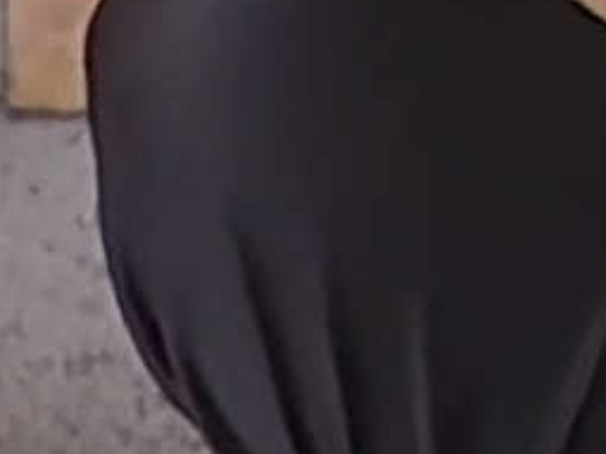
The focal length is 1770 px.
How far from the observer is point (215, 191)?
20.70 inches

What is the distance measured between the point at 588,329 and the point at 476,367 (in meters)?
0.035

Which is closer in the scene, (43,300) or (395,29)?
(395,29)

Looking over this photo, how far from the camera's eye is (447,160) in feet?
1.745

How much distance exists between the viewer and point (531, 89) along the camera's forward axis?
1.804 feet

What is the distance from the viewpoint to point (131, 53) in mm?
548

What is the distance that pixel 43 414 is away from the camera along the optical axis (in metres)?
0.979

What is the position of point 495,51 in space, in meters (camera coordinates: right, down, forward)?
(0.058, -0.054, 0.550)

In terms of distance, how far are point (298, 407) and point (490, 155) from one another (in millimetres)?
99

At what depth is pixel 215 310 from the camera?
1.797ft

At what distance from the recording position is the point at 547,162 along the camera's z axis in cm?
54.2

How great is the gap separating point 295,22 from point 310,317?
0.089 meters

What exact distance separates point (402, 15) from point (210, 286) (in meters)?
0.101

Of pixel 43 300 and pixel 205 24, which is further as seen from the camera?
pixel 43 300

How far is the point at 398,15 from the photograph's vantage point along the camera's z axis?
1.782 ft

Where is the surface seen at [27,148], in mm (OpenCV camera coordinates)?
(-158, -45, 1006)

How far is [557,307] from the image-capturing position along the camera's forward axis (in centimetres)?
53.9

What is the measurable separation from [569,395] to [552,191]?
6.2cm

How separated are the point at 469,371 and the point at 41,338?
0.483m

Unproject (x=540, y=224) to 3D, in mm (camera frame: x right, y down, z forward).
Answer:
(70, -1, 538)
